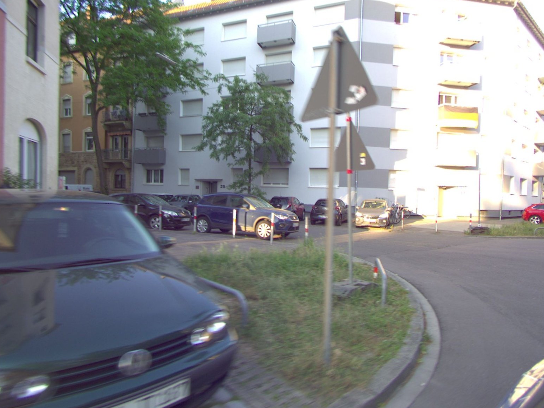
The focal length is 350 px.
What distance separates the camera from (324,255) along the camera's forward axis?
7498 mm

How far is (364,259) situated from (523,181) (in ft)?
93.0

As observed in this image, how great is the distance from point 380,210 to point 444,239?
487cm

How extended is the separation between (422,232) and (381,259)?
9034mm

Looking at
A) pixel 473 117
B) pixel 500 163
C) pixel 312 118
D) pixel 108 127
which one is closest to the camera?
pixel 312 118

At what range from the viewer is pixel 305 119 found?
3.25 m

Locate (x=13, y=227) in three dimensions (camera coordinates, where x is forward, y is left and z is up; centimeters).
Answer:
(251, 194, -17)

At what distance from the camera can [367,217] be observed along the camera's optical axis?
18.1 m

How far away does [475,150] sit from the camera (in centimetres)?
2503

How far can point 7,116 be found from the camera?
9.08m

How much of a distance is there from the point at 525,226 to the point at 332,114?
20.0 m

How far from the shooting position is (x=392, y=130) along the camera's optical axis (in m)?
25.1

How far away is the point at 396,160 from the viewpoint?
24853 millimetres

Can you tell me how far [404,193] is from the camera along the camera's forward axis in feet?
72.4

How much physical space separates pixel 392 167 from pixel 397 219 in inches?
216

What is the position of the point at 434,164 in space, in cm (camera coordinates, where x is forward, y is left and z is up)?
(2544, -1156, 269)

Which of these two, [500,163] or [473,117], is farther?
[500,163]

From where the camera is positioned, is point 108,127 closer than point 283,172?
No

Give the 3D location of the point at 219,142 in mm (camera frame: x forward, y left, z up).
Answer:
(23465, 3544, 4002)

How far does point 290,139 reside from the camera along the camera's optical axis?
22089mm

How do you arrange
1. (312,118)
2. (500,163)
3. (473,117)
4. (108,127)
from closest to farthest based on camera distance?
(312,118) → (473,117) → (500,163) → (108,127)

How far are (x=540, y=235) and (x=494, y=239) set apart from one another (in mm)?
3778
